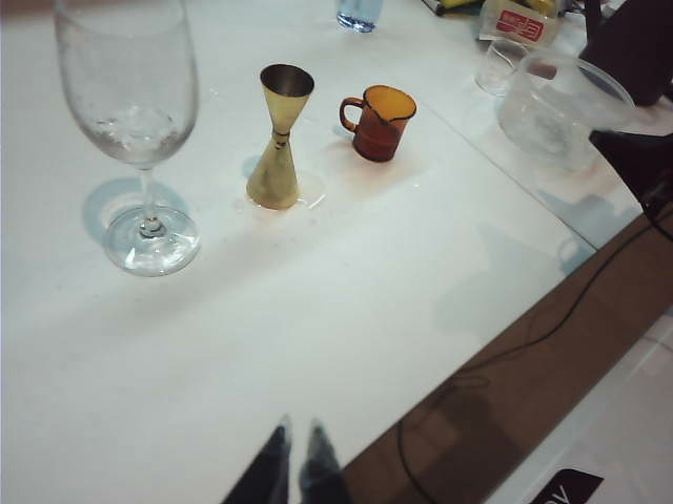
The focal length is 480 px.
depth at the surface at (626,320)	1444 mm
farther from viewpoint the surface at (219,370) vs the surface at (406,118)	the surface at (406,118)
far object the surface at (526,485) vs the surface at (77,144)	the surface at (77,144)
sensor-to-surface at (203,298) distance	382 mm
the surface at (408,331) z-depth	408 mm
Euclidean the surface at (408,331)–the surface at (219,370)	159 mm
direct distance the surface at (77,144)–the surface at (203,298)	205 mm
